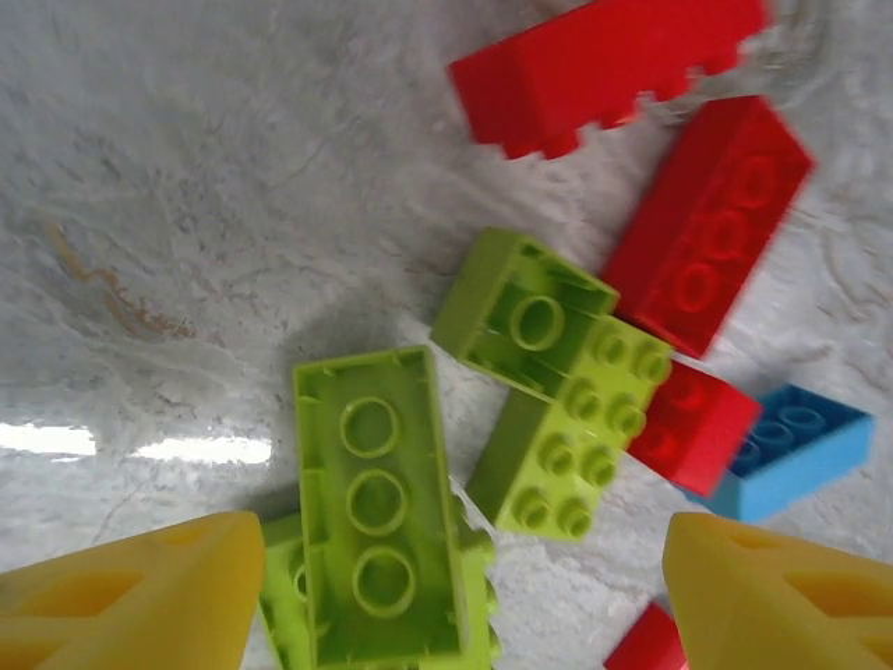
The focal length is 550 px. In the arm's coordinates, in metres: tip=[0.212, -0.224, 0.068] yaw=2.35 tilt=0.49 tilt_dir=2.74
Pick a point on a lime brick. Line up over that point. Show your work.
Lime brick: at (377, 517)
Going straight down, the gripper lands at: (401, 466)
Error right in the picture ≈ -0.006 m
Error up in the picture ≈ -0.010 m
Picture right, in the arm's axes = (cos(yaw), sin(yaw)) = (cos(2.35), sin(2.35)) = (-0.703, 0.711)
Picture up, in the arm's axes = (-sin(yaw), cos(yaw)) = (-0.711, -0.703)
Move = error right * picture right + error up * picture up = -0.006 * (-0.703, 0.711) + (-0.010) * (-0.711, -0.703) = (0.011, 0.003) m
New position = tip + move = (0.212, -0.224) + (0.011, 0.003) = (0.223, -0.221) m
Length of the move = sqrt(0.011^2 + 0.003^2) = 0.011 m
Lined up before the move (within 0.02 m)? 0.011 < 0.02, so yes
